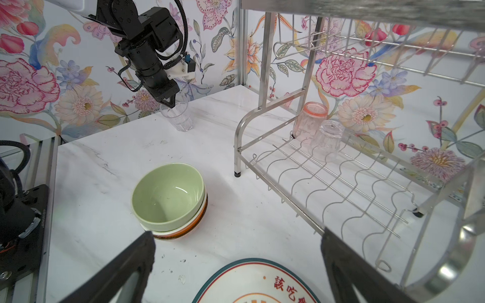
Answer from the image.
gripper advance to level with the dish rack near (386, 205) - 8.1 in
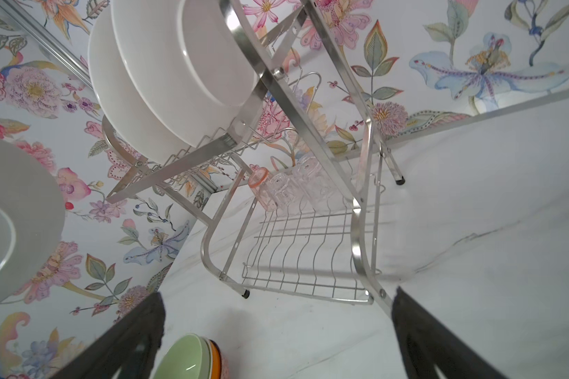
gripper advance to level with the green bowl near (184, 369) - 6.1 in
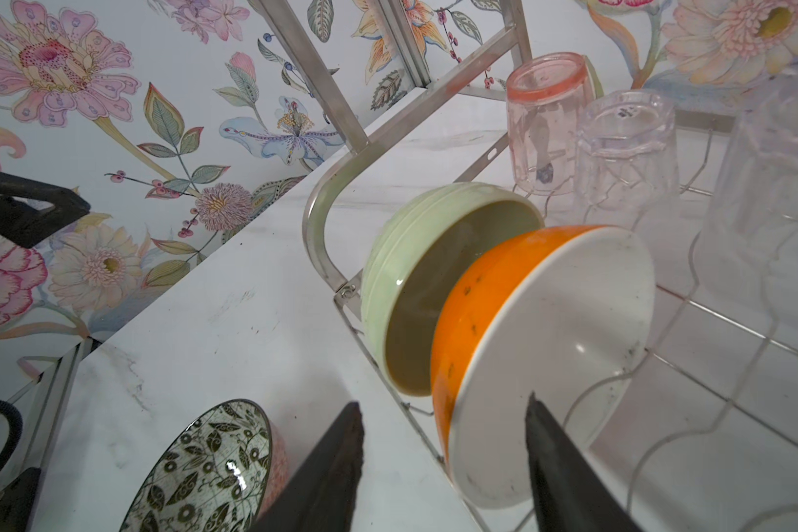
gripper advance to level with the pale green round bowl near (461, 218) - 2.6 in
